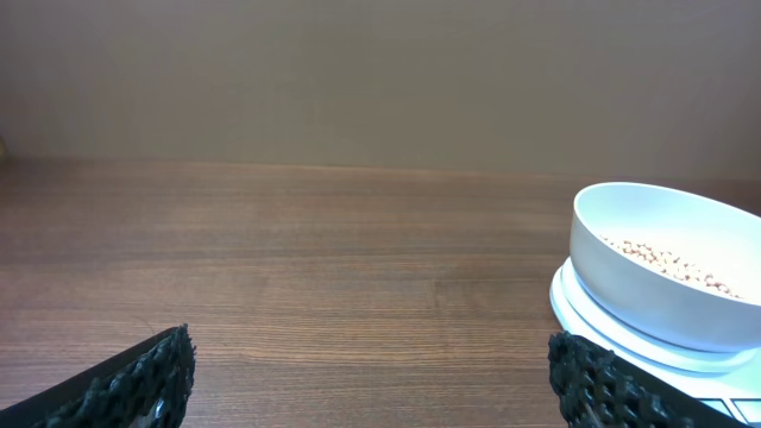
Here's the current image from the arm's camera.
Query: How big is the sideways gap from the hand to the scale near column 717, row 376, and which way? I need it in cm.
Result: Roughly 23.9cm right for the scale near column 717, row 376.
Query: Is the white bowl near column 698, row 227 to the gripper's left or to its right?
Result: Right, no doubt.
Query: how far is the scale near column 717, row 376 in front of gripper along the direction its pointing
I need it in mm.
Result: Around 123mm forward.
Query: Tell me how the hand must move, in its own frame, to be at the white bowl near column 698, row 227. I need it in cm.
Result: It's 29.0cm right, 9.2cm down and 23.8cm forward in the gripper's frame.
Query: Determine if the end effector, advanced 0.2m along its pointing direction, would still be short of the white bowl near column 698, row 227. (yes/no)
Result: Yes
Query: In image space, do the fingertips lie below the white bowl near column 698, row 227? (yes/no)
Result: Yes.
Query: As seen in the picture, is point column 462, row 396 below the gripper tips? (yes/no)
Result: Yes.
